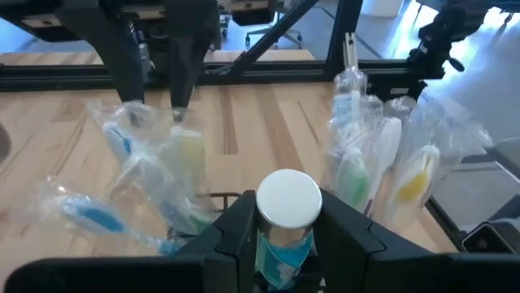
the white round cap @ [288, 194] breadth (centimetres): 2
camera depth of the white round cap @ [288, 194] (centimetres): 9
